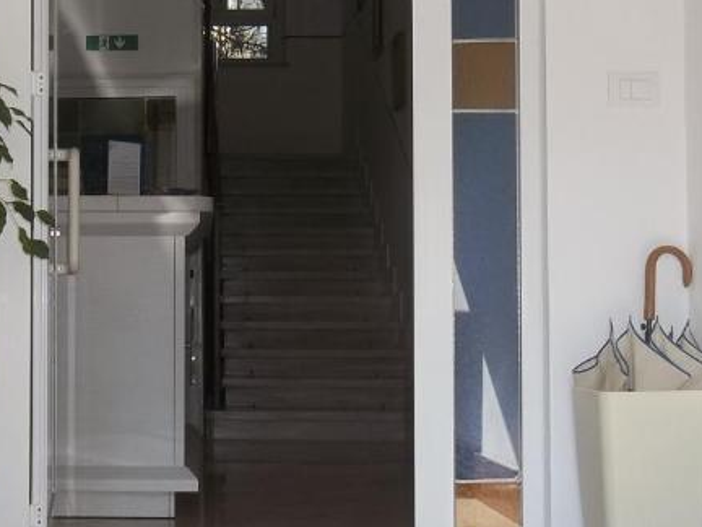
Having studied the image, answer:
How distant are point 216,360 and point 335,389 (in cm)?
90

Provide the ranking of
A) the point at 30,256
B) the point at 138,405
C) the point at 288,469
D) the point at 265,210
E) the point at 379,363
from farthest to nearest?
the point at 265,210 > the point at 379,363 > the point at 288,469 > the point at 138,405 > the point at 30,256

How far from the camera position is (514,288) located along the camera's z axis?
420 cm

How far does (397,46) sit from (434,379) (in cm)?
680

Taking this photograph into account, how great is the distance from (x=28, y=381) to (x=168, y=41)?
589 cm

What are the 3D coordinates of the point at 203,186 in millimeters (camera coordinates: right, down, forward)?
(-988, -520, 10031)

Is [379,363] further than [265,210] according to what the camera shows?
No

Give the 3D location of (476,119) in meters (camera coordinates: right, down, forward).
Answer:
(0.34, -0.40, 4.20)

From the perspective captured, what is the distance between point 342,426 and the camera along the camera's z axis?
9020mm

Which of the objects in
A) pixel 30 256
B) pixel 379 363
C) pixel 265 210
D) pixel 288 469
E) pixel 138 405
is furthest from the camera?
pixel 265 210

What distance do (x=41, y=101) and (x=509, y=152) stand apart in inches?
51.5

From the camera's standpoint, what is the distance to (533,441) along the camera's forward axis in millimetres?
4154

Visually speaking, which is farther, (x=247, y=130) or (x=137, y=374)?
(x=247, y=130)

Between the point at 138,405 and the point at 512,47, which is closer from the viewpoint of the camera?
the point at 512,47

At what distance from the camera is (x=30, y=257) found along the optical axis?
4.06 meters

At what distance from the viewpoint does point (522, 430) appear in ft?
13.7

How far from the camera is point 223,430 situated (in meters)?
8.91

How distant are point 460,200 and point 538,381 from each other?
0.54m

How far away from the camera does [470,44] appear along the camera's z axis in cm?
422

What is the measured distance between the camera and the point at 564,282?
4.15 m

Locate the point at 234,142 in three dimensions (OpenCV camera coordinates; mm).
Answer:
(-1089, -1137, 14008)

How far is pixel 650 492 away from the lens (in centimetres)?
379

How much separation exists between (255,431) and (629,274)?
16.5 ft
